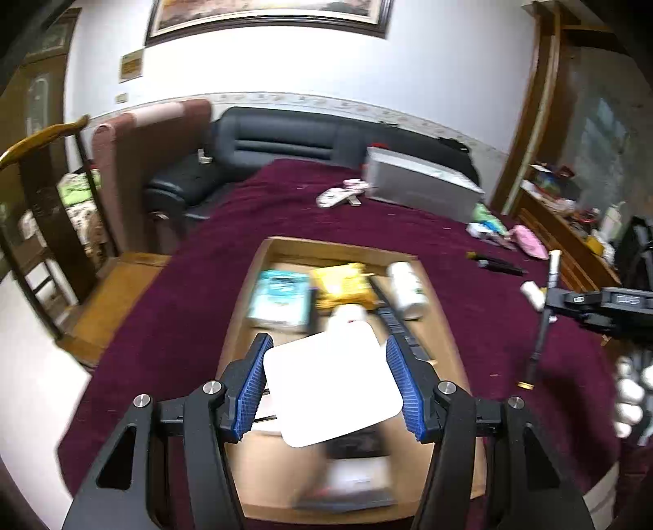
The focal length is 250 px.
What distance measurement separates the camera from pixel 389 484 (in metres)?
0.14

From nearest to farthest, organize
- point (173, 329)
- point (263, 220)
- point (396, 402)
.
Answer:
point (396, 402) → point (173, 329) → point (263, 220)

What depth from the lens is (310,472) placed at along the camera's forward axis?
14.7cm

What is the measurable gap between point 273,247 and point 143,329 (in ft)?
0.62

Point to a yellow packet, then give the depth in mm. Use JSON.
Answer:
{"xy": [343, 283], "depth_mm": 274}

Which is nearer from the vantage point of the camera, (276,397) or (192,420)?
(192,420)

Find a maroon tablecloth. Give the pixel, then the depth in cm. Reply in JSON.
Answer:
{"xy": [176, 310], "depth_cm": 23.1}

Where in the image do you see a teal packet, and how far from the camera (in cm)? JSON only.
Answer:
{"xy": [282, 296], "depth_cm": 25.5}

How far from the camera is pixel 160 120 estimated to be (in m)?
0.90

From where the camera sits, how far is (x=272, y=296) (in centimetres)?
25.3

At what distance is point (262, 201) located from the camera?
0.44 m

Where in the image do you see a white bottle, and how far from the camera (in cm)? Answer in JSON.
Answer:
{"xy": [406, 290], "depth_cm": 28.3}

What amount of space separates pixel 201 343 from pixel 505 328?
406mm

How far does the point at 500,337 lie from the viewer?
29.0cm

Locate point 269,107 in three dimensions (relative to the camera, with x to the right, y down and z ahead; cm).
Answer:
(-39.9, -117.2, 142.4)

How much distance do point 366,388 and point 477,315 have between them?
31.1 cm

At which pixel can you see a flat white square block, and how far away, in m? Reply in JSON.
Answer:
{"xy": [333, 387], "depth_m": 0.087}

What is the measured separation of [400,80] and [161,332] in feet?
6.08

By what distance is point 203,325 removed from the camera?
0.749ft

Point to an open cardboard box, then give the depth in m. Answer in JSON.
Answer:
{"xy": [241, 310], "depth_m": 0.221}

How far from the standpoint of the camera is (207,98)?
1.34 m

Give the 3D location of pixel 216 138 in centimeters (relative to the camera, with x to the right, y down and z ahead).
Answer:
(-70.6, -87.3, 130.3)

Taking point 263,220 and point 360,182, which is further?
point 360,182
